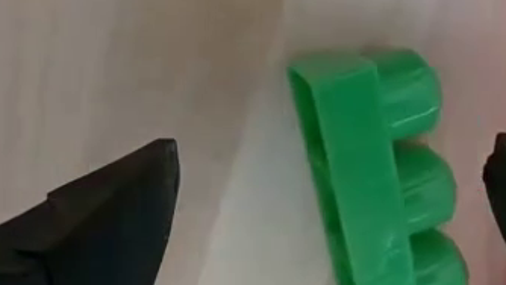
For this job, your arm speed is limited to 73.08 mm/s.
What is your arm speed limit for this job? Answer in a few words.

73.08 mm/s

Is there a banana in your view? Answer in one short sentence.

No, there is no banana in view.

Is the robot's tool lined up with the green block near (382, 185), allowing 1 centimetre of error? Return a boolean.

False

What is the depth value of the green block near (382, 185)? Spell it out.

Thirteen centimetres.

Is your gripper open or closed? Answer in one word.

Open

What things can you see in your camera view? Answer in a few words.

Toy block, black gripper fingers, pale surface

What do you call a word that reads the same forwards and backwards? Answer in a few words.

A palindrome

